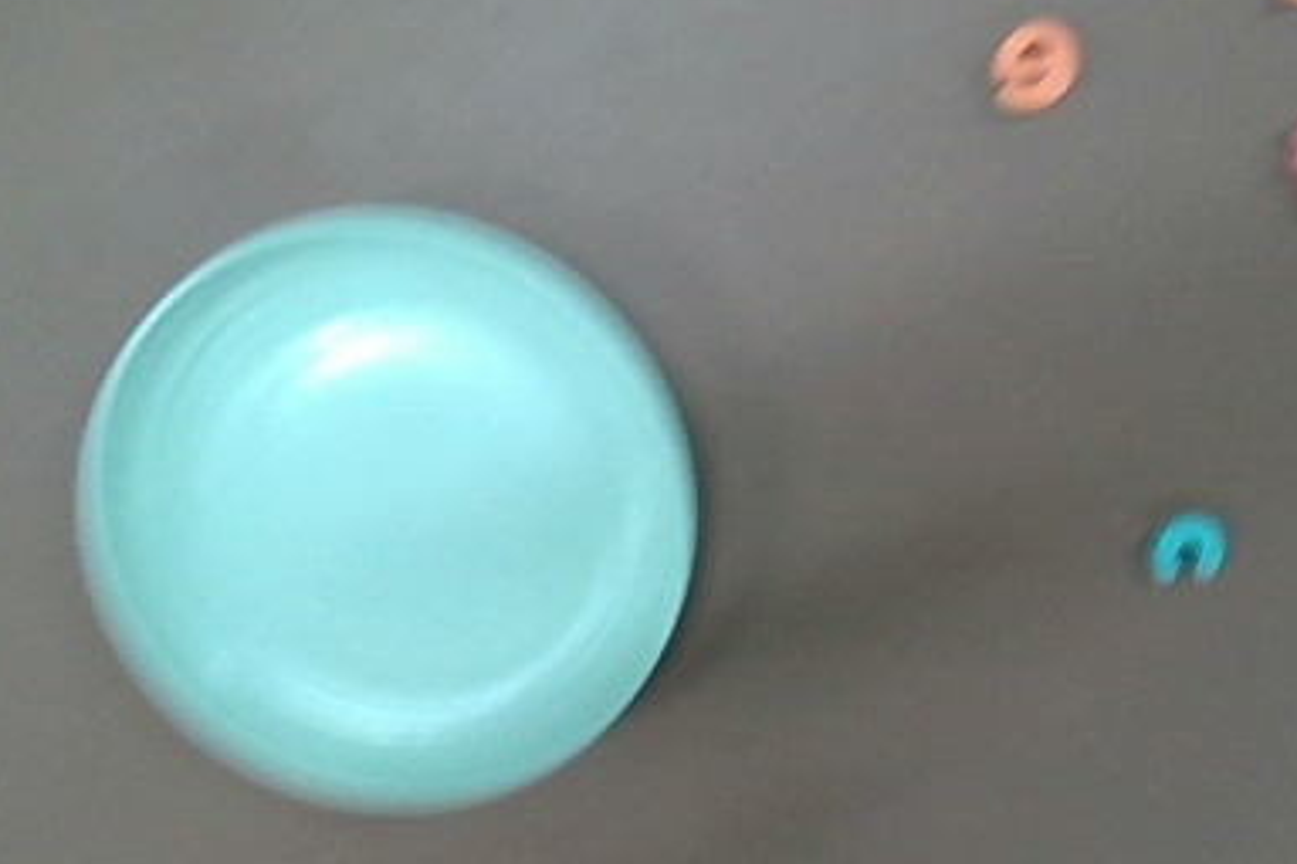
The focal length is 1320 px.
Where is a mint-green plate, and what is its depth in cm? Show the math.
Location: (387, 509)
Edge pixels: (171, 293), (604, 726)
Span in pixels = √((604 - 171)² + (726 - 293)²) = 612 px
Physical span ≈ 19.7 cm
Distance from the camera = focal length × physical span / span in pixels = 1320 × 19.7 / 612 = 42.5 cm
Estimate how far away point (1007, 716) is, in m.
0.483
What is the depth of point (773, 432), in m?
0.451
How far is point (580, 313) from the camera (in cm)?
41.3
